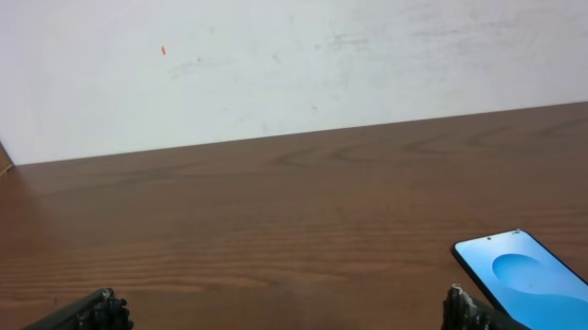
jaw tips to the phone forward along the gripper's axis = 14.3 cm
the phone left/right from fingers = Right: 19.6 cm
